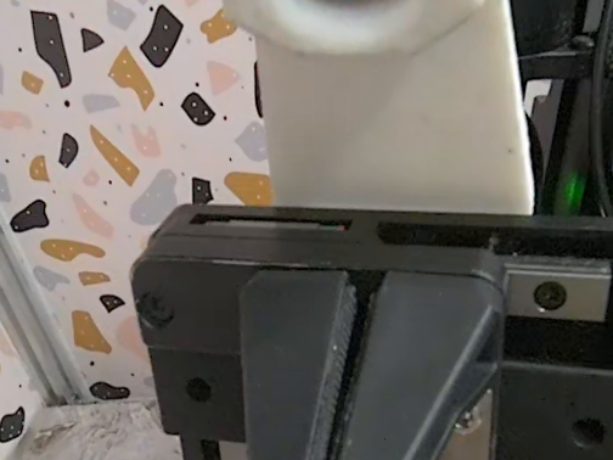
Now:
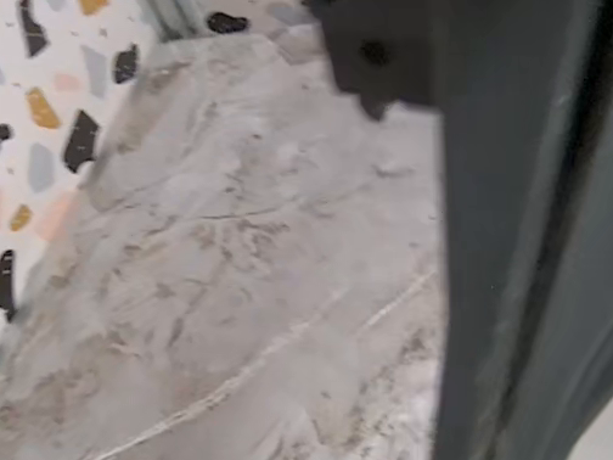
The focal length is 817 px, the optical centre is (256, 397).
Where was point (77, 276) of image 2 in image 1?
out of view
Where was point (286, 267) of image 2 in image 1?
out of view
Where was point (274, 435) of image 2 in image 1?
out of view
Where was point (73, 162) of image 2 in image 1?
out of view
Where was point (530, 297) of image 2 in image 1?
moved
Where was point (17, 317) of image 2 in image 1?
out of view
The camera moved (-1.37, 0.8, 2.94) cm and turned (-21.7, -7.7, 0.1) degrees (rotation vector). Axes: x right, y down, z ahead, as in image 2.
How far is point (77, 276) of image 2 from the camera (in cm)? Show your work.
In image 1: out of view, so can't triangulate
Estimated depth ≈ 65.5 cm
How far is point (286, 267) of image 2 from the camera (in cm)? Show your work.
In image 1: out of view, so can't triangulate
Estimated depth ≈ 57.1 cm
